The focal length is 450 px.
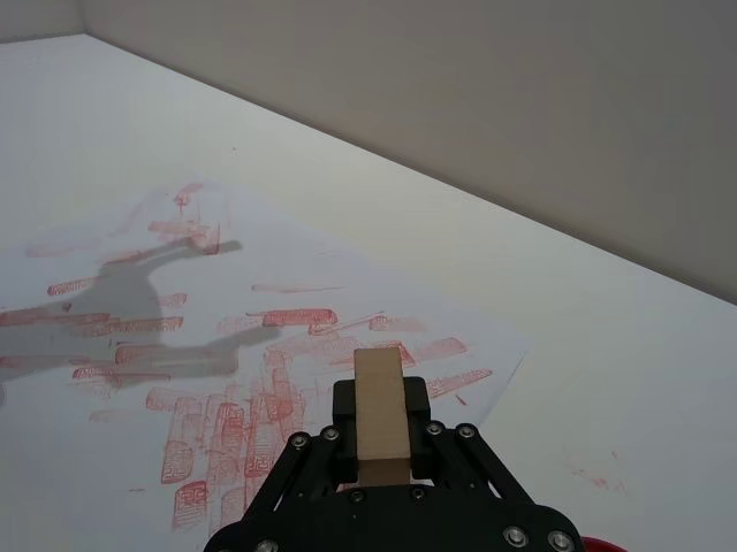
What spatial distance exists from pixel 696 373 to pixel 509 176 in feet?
0.631

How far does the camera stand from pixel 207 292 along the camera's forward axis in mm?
268

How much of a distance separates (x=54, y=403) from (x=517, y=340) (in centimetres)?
23.6

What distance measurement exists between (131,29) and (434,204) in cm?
50.5

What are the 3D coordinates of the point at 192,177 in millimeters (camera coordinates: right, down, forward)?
(-145, -81, 368)

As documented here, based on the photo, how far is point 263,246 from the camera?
1.004 ft

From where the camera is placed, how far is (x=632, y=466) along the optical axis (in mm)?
207

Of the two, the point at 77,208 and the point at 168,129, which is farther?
the point at 168,129

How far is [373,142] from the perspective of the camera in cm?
43.4

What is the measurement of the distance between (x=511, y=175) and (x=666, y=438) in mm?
221

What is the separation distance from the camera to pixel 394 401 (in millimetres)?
150

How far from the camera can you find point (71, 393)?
21.0cm

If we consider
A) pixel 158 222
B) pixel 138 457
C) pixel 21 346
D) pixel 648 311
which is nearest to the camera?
pixel 138 457

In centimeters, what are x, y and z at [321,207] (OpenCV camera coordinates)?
(-3.8, -5.3, 34.9)

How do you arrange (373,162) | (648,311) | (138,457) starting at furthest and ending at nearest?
(373,162)
(648,311)
(138,457)

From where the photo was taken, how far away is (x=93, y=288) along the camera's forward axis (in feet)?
0.867

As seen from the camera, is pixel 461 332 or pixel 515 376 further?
pixel 461 332

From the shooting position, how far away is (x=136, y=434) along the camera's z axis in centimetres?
19.7

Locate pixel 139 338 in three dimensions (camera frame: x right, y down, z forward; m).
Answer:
(-0.122, 0.033, 0.238)

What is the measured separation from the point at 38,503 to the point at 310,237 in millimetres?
203

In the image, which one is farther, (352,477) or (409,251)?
(409,251)

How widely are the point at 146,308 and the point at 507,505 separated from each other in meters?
0.222

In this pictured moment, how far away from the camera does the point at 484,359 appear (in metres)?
0.246
